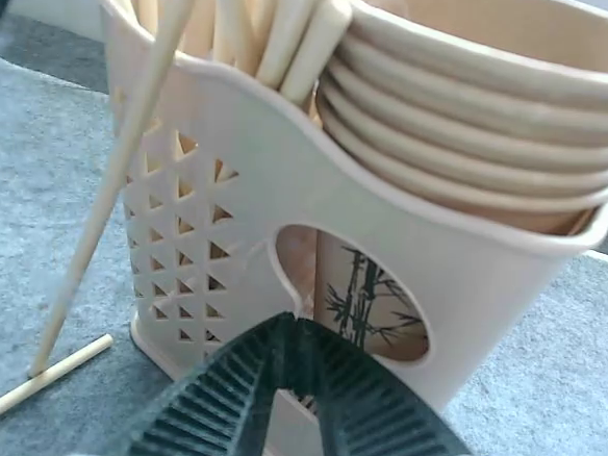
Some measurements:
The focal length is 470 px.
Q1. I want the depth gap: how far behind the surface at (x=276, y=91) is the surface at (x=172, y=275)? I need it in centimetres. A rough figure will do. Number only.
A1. 7

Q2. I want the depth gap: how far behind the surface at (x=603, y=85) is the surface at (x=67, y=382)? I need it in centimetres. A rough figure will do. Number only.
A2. 14

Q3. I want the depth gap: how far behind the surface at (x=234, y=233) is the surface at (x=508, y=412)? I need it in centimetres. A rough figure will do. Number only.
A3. 10

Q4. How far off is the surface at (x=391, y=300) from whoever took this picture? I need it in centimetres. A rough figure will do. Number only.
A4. 11

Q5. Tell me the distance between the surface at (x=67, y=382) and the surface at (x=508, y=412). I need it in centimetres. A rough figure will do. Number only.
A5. 21

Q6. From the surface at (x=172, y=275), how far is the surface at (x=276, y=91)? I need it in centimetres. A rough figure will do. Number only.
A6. 10

